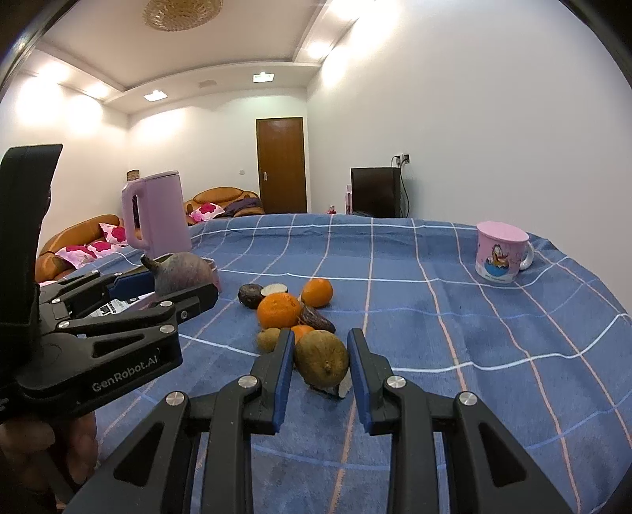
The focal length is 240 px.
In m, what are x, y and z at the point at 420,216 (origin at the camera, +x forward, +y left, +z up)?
(1.559, -0.707, 0.384)

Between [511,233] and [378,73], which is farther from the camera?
[378,73]

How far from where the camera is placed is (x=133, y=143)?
306.8cm

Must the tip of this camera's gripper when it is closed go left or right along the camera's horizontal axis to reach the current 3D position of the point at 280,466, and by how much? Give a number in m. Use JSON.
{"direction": "left", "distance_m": 0.025}

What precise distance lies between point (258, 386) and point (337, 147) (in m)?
3.158

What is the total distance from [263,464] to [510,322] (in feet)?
0.973

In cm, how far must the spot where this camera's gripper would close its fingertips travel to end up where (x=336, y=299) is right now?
18.4

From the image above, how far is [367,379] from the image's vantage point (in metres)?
0.078

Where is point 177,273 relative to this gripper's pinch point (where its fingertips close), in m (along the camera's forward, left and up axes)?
(0.011, 0.094, 0.035)

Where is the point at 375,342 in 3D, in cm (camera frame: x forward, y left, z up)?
(22.4, -5.4, -6.9)

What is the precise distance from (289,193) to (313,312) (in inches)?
174.61

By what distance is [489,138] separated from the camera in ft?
2.753

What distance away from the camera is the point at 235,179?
12.989 feet

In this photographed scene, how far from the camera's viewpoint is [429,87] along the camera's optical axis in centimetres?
109.4

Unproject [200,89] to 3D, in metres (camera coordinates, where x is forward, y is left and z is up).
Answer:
(2.979, 2.078, 3.205)

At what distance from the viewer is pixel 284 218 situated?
1.803 ft

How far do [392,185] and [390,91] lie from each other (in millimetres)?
851

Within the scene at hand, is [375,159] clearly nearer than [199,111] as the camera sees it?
Yes

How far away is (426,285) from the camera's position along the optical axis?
0.326 m

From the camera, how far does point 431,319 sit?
0.248 m

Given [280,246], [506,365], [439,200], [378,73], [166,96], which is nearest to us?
[506,365]

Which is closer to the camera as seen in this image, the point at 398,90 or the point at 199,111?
the point at 398,90

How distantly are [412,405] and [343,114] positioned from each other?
3.053 metres

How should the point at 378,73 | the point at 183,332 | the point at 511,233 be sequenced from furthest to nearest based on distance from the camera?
the point at 378,73, the point at 511,233, the point at 183,332

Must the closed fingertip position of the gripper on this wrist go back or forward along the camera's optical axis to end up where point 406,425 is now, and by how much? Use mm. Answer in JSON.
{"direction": "back", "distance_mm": 75}

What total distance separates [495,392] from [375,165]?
220.2 centimetres

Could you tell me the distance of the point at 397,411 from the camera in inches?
2.52
